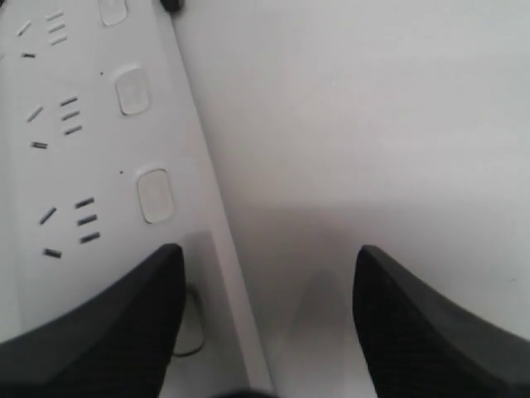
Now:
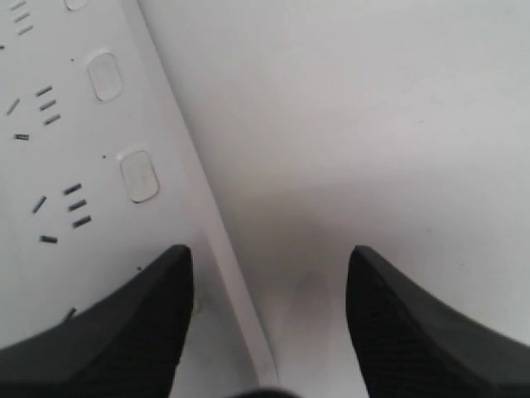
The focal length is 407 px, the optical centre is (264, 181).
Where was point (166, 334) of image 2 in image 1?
on the gripper
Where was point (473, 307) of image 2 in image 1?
out of view
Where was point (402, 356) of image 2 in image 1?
on the gripper
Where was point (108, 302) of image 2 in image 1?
on the gripper
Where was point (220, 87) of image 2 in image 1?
[281, 203]
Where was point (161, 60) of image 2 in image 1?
[216, 164]
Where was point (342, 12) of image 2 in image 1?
[427, 135]
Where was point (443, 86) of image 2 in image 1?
out of view
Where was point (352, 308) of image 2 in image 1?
on the gripper
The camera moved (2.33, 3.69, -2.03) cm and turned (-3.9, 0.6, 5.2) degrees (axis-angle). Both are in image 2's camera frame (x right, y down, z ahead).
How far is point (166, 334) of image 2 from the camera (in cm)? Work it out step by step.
Match in image 1: it moves with the camera, so can't triangulate
Estimated depth: about 9.6 cm
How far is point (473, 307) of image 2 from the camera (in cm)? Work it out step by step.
Match in image 1: out of view, so can't triangulate
Estimated depth: about 13.8 cm
